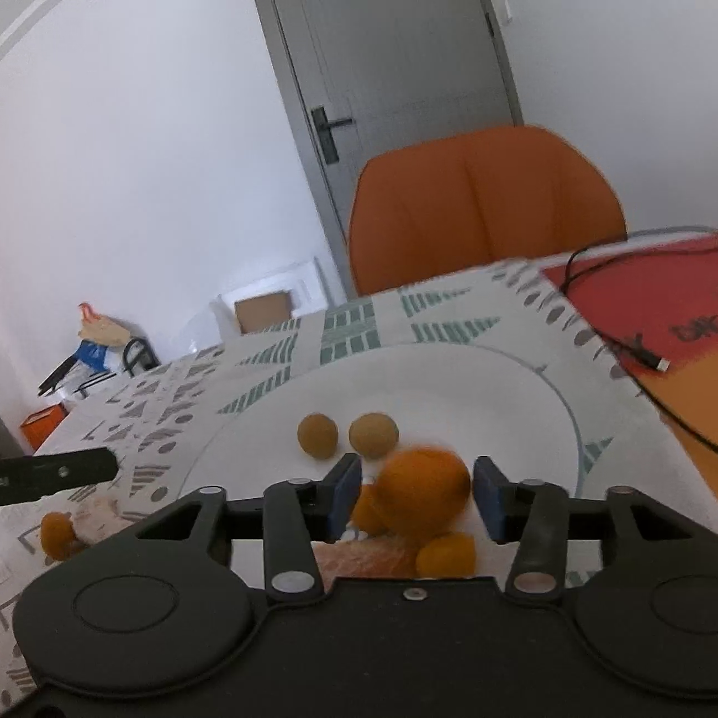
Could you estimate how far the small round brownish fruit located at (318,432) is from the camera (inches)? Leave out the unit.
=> 9.3
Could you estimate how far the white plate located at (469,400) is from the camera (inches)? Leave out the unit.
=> 8.9
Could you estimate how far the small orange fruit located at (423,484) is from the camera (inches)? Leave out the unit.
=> 4.8
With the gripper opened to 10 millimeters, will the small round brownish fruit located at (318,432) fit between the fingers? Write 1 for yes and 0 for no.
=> 0
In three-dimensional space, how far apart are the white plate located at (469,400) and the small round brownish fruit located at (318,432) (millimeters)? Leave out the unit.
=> 89
